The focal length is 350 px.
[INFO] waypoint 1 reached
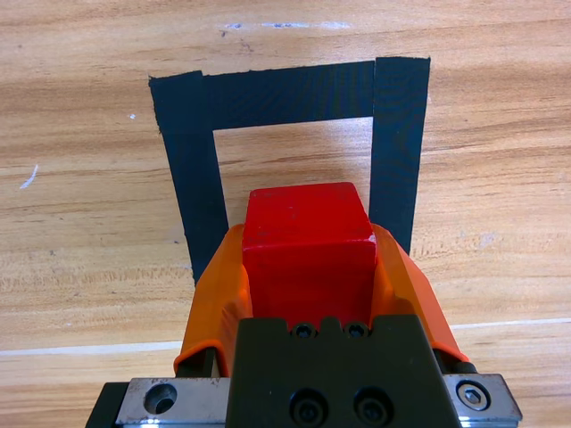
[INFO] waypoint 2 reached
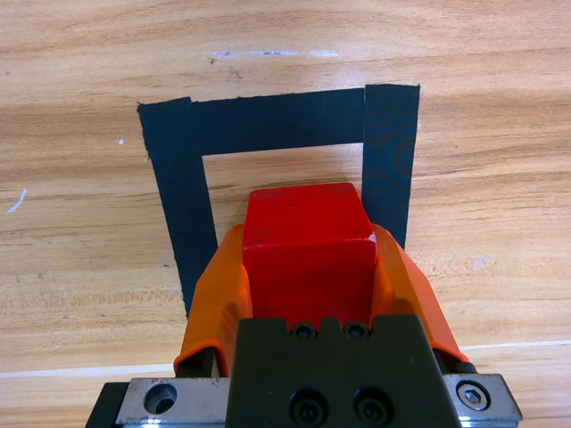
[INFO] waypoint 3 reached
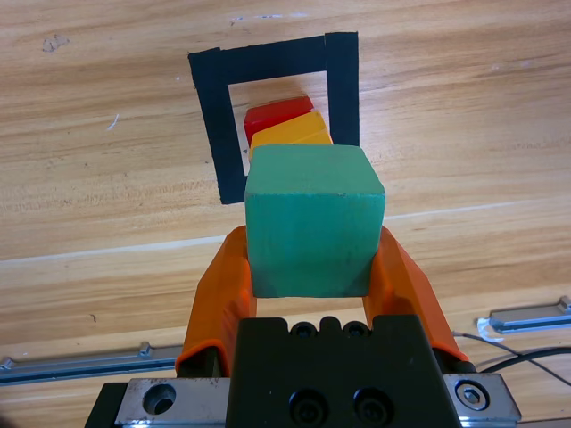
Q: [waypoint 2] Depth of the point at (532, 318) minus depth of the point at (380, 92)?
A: 47 mm
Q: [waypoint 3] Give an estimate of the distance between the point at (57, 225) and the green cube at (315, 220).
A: 245 mm
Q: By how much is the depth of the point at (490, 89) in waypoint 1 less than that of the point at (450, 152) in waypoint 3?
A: 115 mm
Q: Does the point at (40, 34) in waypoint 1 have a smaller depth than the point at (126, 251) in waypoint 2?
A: Yes
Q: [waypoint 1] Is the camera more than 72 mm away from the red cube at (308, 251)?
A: Yes
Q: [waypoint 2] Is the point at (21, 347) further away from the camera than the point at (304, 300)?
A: Yes
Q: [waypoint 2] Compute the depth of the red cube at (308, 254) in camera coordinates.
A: 105 mm
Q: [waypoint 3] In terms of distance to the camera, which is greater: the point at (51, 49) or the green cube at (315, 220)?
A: The point at (51, 49)
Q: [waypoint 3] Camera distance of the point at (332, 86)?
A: 222 mm
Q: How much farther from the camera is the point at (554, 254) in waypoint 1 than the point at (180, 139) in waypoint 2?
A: 31 mm
